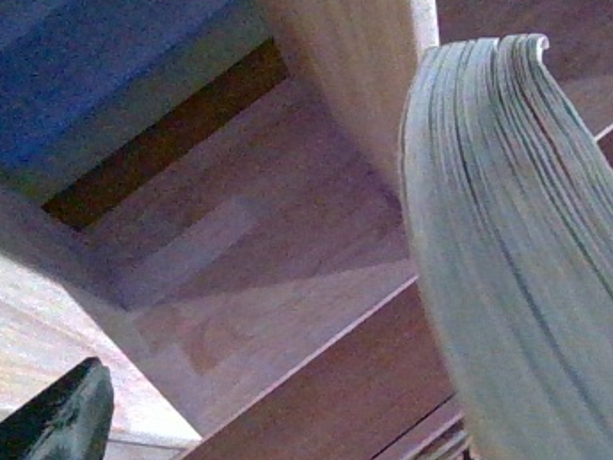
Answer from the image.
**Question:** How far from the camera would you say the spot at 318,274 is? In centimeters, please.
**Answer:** 75.1 cm

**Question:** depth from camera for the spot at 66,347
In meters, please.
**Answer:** 0.569 m

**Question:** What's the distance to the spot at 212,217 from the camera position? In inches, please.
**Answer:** 32.3 in

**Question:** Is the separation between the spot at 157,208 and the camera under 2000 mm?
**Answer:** yes

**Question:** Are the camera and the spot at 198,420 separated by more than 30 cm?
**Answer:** yes

